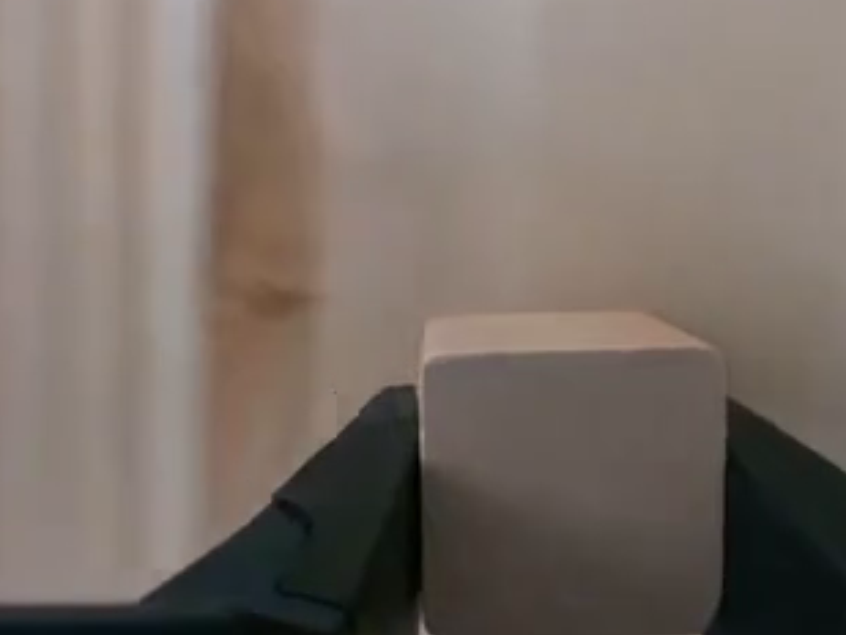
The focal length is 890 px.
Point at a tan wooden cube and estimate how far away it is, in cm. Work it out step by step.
Position in the image: (570, 425)
Opposite edges: (423, 477), (724, 477)
Apparent span = 724 - 423 = 301 px
Physical span ≈ 2.9 cm
Depth = focal length · physical span / apparent span = 890 · 2.9 / 301 = 8.6 cm
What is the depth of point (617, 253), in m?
0.122
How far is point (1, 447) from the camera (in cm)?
12.1
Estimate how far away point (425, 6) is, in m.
0.120
